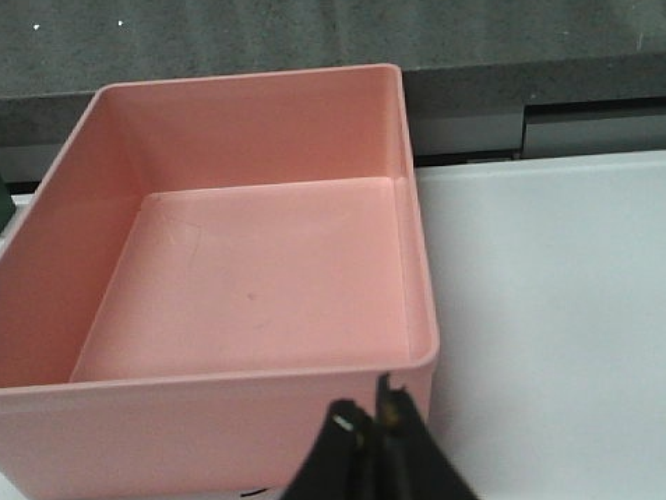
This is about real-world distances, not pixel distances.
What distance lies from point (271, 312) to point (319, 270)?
52 millimetres

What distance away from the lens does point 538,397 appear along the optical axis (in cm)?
40.1

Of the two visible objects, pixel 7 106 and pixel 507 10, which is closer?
pixel 7 106

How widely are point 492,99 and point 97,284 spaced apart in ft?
1.108

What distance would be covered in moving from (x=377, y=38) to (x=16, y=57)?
12.70 inches

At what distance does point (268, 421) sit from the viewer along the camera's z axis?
0.326 meters

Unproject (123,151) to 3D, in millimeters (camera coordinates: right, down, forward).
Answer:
(-169, -80, 568)

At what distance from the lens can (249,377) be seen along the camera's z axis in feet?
0.997

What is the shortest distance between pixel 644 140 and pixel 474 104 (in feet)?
0.520

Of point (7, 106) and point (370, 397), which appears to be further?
point (7, 106)

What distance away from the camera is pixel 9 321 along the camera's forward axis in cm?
38.7

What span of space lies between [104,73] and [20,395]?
35.8 centimetres

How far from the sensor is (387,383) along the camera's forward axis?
0.903 feet

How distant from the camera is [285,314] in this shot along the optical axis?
47.2 cm

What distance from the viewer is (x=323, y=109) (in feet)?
1.818

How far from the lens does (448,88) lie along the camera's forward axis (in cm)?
55.7

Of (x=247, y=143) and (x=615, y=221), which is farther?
(x=247, y=143)

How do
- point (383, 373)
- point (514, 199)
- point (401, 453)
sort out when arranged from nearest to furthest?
1. point (401, 453)
2. point (383, 373)
3. point (514, 199)

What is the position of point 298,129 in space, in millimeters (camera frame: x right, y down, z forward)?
(-28, -99, 565)

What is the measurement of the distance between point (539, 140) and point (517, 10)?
12.3 cm

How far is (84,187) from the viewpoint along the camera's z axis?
1.623ft

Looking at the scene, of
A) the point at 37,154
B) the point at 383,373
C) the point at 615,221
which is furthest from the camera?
the point at 37,154

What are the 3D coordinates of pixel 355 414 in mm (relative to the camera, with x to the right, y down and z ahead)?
(3, 26, 106)
